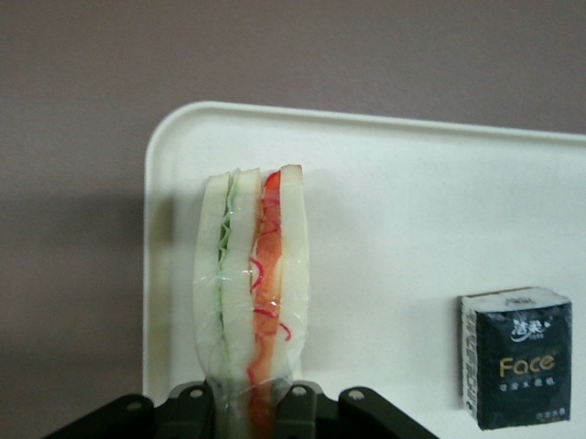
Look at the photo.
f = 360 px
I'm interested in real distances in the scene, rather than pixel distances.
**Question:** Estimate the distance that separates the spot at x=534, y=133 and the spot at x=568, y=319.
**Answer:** 11.5 cm

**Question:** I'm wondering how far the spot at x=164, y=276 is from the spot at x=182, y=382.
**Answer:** 6.8 cm

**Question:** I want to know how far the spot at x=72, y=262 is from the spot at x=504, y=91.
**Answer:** 28.4 cm

